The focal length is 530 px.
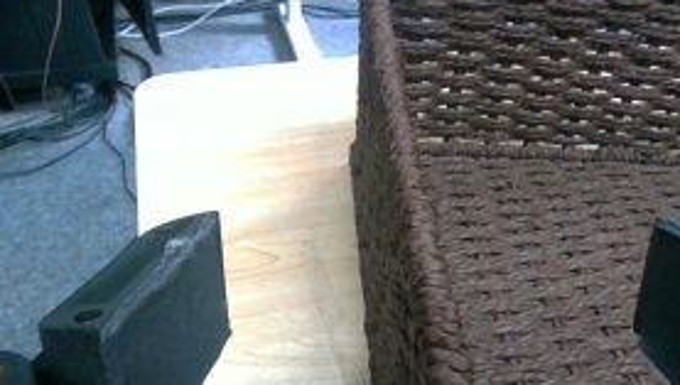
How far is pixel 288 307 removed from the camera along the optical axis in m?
0.236

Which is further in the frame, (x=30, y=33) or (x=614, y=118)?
(x=30, y=33)

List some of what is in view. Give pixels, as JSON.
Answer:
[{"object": "wall", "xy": [403, 302]}]

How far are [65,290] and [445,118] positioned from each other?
947mm

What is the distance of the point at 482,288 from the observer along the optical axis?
0.230 meters

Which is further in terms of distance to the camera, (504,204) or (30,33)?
(30,33)

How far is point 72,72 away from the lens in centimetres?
138.3

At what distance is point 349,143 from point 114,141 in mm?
1196

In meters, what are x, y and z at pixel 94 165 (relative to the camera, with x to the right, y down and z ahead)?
(-0.575, -0.061, 1.303)

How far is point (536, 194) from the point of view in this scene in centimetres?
27.9

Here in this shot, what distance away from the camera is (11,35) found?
1245mm

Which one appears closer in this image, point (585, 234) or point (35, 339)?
point (585, 234)

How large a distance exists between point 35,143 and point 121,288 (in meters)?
1.467

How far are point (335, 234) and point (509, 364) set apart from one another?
0.109m

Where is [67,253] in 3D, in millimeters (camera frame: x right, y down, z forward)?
(-537, 124, 1088)

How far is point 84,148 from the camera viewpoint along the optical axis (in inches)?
53.13

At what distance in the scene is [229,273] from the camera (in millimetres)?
251

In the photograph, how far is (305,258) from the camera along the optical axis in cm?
25.9
